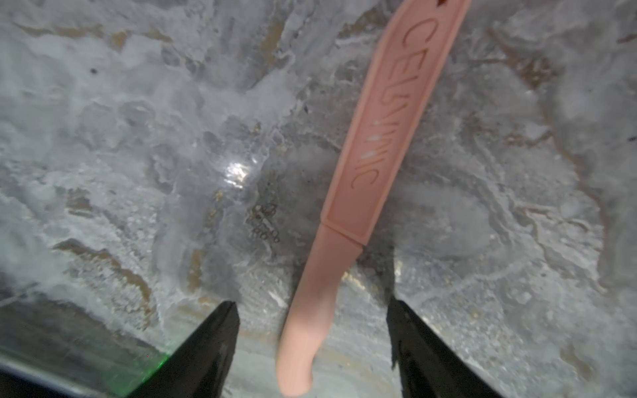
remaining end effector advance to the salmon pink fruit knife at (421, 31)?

13 millimetres.

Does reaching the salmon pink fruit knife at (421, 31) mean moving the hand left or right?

Right.

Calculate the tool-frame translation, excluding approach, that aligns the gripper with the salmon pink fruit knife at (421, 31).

31 millimetres right; 97 millimetres up.

